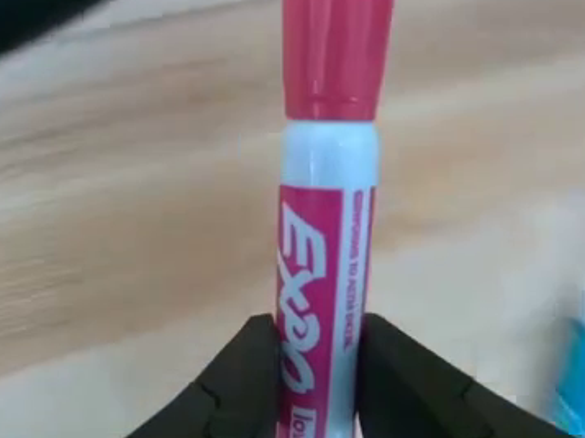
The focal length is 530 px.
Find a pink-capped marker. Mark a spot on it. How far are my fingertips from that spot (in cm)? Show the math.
Where the fingertips would meet: at (319, 342), depth: about 11.0 cm
Pink-capped marker: at (325, 196), depth: about 8.5 cm
Forward = object depth - fingertip depth = 8.5 - 11.0 = -2.5 cm
Right of the fingertips: about -0.1 cm
Down from the fingertips: about -2.8 cm
Distance = sqrt(forward^2 + right^2 + down^2) = sqrt((-2.5)^2 + (-0.1)^2 + (-2.8)^2) = 3.8 cm
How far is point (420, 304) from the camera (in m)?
0.18
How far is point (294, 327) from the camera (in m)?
0.09
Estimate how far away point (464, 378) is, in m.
0.08
